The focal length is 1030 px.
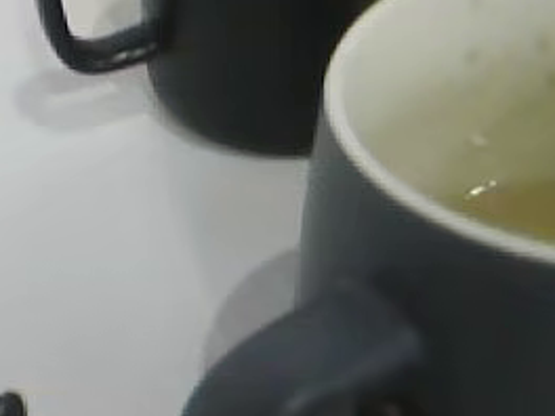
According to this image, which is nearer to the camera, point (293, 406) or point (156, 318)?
point (293, 406)

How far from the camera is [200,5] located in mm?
257

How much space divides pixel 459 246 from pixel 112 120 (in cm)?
18.7

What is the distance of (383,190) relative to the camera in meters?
0.136

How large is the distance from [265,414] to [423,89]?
7.1 cm

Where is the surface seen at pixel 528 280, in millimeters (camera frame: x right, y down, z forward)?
(29, 8, 124)

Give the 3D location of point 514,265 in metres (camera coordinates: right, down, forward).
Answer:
(0.027, 0.007, 0.124)

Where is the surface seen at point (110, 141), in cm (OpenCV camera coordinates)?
(-4.7, -1.9, 29.0)

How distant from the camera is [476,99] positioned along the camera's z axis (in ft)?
0.601

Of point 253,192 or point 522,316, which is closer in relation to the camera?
point 522,316

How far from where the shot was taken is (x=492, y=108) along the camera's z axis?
185 millimetres

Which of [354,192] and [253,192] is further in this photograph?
[253,192]

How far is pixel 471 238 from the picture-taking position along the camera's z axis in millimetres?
126

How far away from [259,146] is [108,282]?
59mm

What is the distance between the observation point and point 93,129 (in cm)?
29.5

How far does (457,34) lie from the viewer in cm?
17.5

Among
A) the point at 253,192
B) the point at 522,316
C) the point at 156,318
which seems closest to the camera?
the point at 522,316

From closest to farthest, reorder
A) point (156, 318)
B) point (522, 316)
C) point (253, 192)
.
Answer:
point (522, 316), point (156, 318), point (253, 192)

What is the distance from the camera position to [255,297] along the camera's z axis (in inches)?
9.33

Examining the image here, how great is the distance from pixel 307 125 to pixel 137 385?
0.087 m

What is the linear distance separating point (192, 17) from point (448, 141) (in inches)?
3.91

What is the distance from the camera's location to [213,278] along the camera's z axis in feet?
0.797

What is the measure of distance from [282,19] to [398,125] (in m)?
0.088
